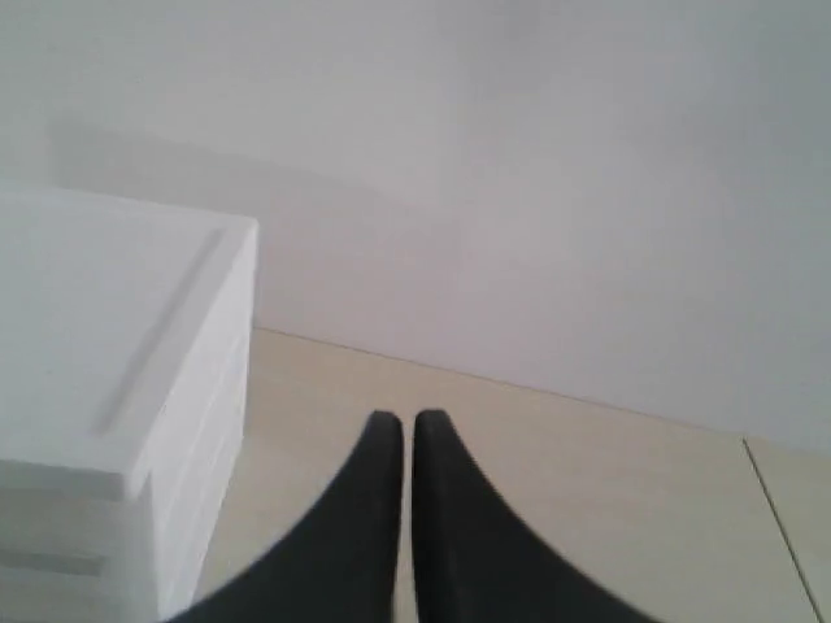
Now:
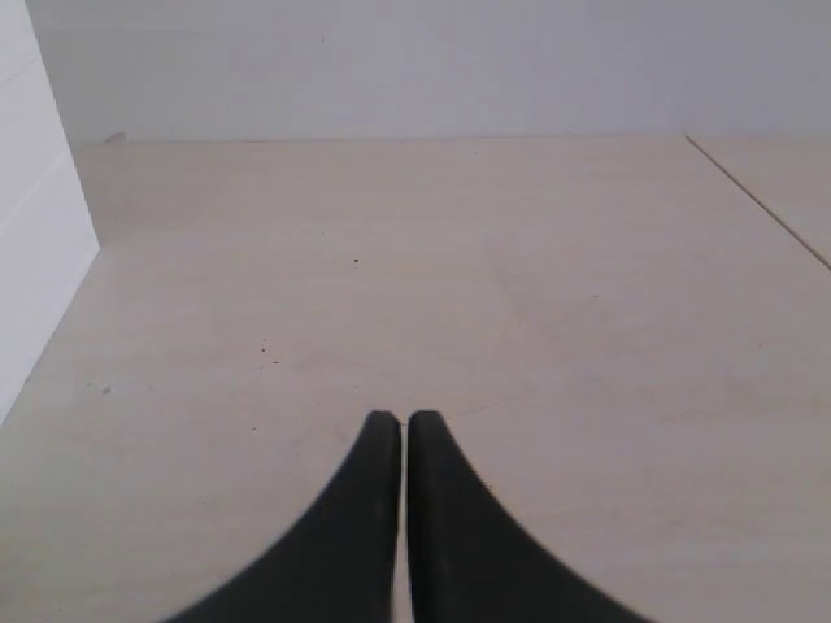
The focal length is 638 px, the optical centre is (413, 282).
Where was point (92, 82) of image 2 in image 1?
[267, 307]
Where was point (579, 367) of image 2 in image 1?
out of view
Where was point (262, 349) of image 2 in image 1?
out of view
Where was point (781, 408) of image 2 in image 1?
out of view
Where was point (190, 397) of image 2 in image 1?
out of view
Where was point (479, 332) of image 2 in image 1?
out of view
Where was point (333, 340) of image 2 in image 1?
out of view
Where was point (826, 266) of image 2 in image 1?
out of view
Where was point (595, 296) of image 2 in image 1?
out of view
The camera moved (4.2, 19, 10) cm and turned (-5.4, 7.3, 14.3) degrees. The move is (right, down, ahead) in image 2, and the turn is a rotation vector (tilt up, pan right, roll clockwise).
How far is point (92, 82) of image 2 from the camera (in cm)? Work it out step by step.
Same point in image 1: (267, 307)
Lens distortion: small
Corrected for the turn = (267, 307) rotated by (5.4, -7.3, -14.3) degrees = (183, 294)
Parallax in y = 294 − 82 = 212 px
Pixels from centre = 294 − 282 = 12 px
Depth = (focal length × move down − pixels from centre × move ahead) / parallax = (638 × 19 − 12 × 10) / 212 = (12122 − 120) / 212 = 12002 / 212 = 56.6 cm
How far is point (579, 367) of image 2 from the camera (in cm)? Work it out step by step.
Same point in image 1: out of view, so can't triangulate
Estimated depth ≈ 34.7 cm
